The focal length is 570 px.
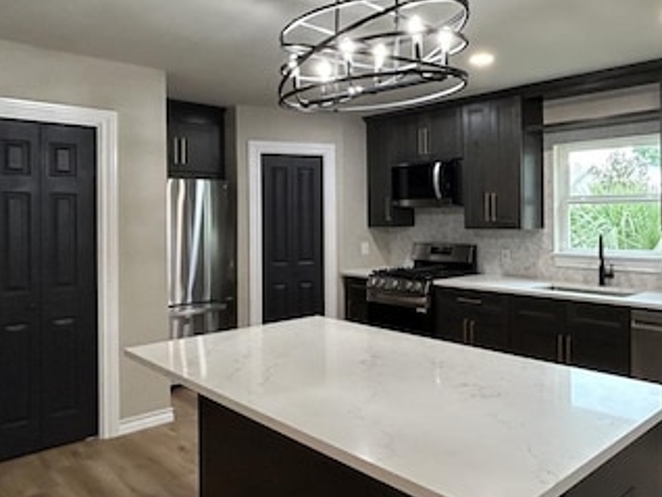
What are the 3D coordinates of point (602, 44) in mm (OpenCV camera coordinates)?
(1641, -1237, 3139)

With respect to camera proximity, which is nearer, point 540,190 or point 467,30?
point 467,30

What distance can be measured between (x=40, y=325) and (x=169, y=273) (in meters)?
1.04

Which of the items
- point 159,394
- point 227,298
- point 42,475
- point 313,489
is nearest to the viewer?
point 313,489

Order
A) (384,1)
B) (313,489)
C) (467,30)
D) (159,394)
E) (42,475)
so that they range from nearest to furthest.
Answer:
1. (313,489)
2. (384,1)
3. (467,30)
4. (42,475)
5. (159,394)

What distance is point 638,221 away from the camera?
3.84m

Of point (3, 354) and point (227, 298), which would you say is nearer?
point (3, 354)

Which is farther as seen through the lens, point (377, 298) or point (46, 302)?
point (377, 298)

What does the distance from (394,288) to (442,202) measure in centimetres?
87

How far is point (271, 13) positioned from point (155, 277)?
2.18 meters

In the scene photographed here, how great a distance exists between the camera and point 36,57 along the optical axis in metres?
3.86

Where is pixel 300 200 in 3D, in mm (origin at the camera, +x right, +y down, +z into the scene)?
(-227, -469, 5562)

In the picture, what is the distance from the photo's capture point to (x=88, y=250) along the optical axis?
13.5ft

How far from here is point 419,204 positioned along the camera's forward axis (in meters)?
5.29

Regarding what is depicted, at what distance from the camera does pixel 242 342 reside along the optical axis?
2684 mm

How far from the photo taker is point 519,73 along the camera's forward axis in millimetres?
3900

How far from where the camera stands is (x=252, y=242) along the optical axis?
5.33 meters

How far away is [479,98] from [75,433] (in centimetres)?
376

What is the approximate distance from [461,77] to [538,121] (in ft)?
9.41

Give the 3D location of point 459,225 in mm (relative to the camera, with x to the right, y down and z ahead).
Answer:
(1231, -224, 5241)

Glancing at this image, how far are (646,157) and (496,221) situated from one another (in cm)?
128

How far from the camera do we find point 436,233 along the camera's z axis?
216 inches

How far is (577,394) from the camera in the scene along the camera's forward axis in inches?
67.3
